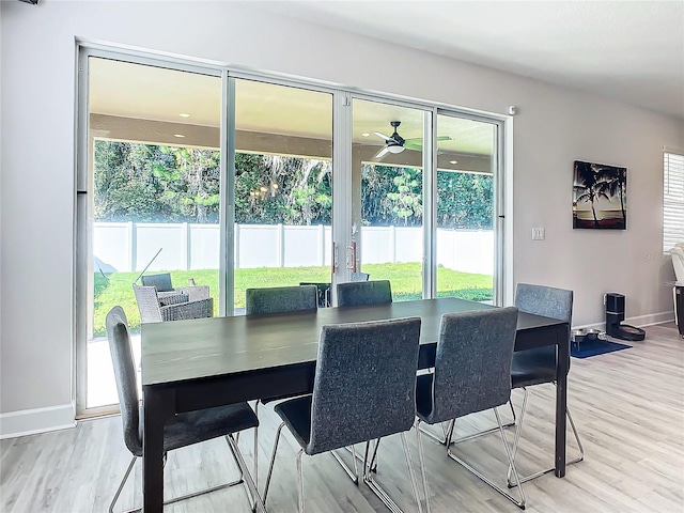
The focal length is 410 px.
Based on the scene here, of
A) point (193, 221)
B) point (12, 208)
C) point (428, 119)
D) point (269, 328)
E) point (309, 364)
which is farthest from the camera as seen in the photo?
point (428, 119)

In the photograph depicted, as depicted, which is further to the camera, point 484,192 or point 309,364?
point 484,192

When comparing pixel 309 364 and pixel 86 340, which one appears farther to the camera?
pixel 86 340

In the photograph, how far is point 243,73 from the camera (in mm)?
3133

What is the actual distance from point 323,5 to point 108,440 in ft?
10.5

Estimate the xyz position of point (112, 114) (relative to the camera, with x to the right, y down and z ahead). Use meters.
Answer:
(-1.56, -0.96, 2.81)

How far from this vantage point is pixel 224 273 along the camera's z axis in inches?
123

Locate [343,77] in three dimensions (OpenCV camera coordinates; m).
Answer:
(0.01, -1.48, 3.39)

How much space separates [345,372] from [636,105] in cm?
593

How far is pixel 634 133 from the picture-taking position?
5.39 metres

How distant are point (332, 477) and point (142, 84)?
280cm

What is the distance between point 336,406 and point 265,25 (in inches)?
112

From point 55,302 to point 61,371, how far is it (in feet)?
1.42

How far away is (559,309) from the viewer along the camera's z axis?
231 centimetres

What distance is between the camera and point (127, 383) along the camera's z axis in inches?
57.7

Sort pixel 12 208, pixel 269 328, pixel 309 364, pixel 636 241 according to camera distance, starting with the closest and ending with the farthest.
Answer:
pixel 309 364 → pixel 269 328 → pixel 12 208 → pixel 636 241

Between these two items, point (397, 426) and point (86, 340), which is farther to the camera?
point (86, 340)

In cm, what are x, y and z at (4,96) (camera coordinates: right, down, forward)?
(-199, -94, 243)

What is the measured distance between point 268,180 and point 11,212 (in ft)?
5.41

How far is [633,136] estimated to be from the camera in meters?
5.38

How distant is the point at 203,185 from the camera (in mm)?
3057

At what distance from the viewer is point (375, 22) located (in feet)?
10.6

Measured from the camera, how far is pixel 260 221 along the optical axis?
10.7 ft
